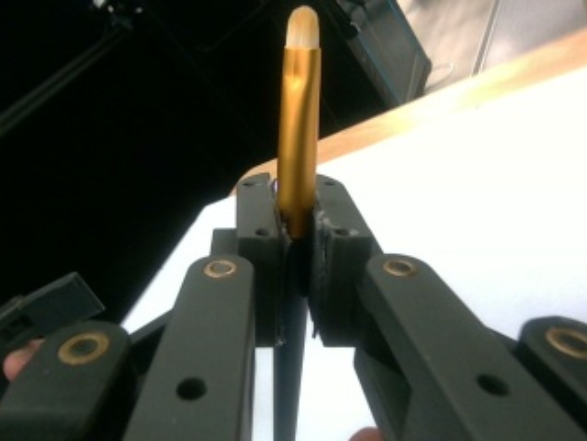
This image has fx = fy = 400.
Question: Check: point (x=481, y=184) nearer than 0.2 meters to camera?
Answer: No.

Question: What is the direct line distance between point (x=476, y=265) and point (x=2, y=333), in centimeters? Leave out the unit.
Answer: 24.5

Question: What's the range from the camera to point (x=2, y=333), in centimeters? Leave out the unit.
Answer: 17.4

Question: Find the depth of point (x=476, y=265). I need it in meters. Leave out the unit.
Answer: 0.231

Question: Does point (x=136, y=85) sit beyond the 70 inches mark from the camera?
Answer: No.

